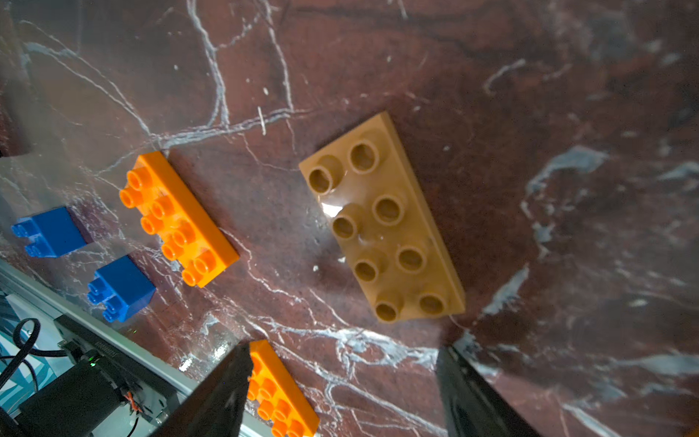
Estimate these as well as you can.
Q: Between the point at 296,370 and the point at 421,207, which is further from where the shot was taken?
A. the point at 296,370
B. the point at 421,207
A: A
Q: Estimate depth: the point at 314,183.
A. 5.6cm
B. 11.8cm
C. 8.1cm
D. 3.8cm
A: C
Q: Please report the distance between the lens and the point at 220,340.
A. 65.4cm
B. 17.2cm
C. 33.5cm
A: B
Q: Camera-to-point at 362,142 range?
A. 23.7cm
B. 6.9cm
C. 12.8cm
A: B
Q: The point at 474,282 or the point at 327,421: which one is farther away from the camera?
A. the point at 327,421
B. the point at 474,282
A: A
